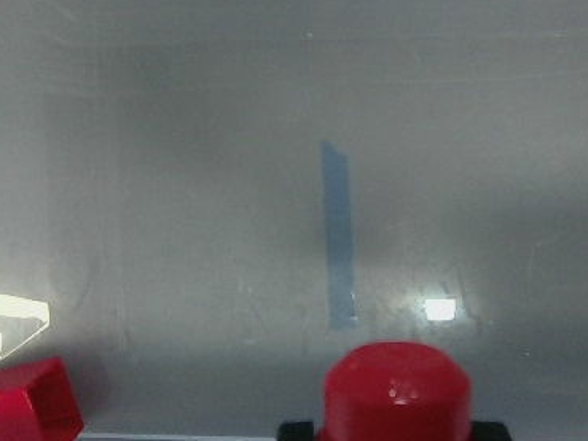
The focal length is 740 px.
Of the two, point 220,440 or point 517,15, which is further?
point 220,440

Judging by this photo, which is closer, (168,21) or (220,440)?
(168,21)

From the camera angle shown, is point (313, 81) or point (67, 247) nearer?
point (313, 81)

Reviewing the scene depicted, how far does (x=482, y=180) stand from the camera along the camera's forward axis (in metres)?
0.269

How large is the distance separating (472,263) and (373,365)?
0.503 ft

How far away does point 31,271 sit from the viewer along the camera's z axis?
0.979 feet

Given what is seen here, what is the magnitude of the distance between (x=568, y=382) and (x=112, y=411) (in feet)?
0.590

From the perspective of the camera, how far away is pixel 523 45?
0.849 ft

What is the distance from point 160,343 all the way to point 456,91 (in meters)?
0.150

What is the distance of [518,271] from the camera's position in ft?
0.897

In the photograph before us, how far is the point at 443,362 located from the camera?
0.134 m

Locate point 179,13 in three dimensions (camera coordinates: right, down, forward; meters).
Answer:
(-0.042, -0.077, 0.273)

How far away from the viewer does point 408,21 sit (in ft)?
0.862

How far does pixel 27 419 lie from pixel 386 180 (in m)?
0.155

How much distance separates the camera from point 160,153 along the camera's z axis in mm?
283

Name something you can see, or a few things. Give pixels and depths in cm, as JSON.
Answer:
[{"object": "block", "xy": [399, 424], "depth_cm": 12.3}]

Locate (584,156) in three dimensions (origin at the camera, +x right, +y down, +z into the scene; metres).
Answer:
(0.106, -0.023, 0.263)

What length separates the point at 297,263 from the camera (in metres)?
0.284
